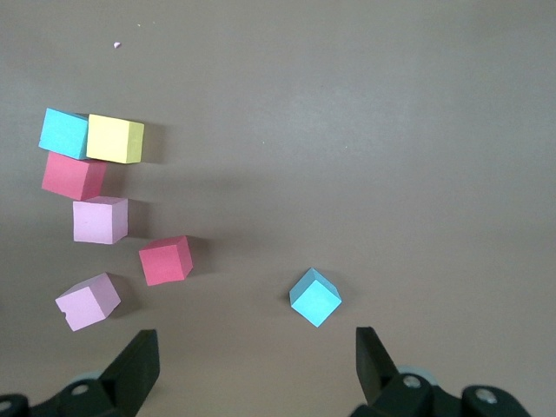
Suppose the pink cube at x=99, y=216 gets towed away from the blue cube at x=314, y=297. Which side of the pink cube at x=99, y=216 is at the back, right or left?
Right
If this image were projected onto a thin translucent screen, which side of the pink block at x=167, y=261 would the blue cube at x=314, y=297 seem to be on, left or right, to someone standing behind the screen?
Left
